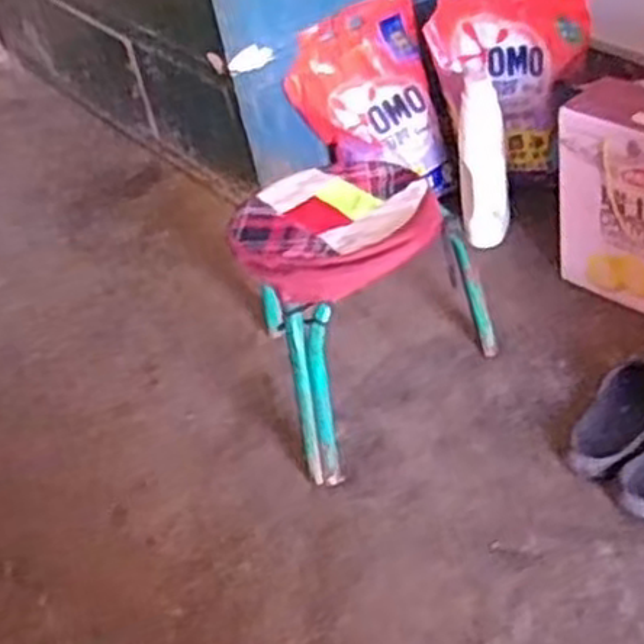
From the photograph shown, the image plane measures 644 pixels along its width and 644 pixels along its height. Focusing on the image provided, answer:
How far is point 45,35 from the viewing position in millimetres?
2310

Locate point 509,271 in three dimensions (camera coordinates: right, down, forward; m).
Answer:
(0.310, -0.082, 1.586)

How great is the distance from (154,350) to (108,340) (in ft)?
0.324

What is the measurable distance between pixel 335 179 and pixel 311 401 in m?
0.315

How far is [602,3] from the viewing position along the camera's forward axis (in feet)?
5.276

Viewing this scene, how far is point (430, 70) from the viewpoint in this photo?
168.7 centimetres

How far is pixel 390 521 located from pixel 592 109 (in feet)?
2.166

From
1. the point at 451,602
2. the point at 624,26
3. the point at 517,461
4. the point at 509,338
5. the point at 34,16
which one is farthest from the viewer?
the point at 34,16

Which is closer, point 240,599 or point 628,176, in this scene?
point 240,599

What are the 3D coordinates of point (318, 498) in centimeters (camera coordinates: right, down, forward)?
(-0.2, 23.1, 130.4)

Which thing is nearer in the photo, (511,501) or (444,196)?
(511,501)

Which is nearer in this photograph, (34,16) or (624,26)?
(624,26)

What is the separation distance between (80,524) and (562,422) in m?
0.638

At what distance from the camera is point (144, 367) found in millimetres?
1535

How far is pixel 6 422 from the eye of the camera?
58.78 inches

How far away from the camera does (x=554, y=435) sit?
1.290 meters

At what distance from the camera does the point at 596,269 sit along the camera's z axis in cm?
147.3

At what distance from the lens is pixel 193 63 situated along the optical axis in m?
1.768

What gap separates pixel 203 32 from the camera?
5.431 ft

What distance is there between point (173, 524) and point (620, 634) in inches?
22.49

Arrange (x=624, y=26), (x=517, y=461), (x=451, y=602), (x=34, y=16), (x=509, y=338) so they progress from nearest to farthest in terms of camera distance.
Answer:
(x=451, y=602), (x=517, y=461), (x=509, y=338), (x=624, y=26), (x=34, y=16)

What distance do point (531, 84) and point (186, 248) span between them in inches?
26.39

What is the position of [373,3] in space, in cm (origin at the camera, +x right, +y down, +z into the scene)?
(8.9, -54.7, 166.8)
